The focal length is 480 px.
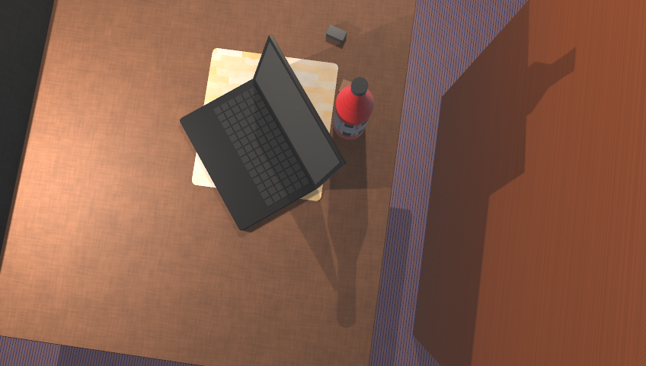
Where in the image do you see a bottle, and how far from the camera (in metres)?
(353, 109), 0.919 metres

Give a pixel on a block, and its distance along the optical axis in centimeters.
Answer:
(336,33), 114.6 centimeters

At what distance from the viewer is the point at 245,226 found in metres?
1.10

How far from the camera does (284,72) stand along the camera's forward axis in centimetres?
97.9

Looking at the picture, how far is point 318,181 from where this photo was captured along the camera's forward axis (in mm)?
1082

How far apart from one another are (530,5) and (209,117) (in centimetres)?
80.9

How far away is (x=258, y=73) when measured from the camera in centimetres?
109.5

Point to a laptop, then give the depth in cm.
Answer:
(263, 142), 112.0 cm

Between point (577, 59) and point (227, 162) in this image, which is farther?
point (227, 162)

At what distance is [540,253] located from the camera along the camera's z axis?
910mm

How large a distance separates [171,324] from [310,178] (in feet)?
1.51

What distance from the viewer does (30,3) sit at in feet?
3.55

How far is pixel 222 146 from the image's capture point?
111.9 cm

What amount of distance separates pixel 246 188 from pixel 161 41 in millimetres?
417

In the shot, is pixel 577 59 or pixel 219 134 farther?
pixel 219 134

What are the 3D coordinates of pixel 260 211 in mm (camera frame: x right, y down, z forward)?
(-145, 66, 1104)

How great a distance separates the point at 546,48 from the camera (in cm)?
101.6

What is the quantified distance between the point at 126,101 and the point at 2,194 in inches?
13.39

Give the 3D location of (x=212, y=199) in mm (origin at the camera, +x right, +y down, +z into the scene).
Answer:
(-257, 38, 1120)
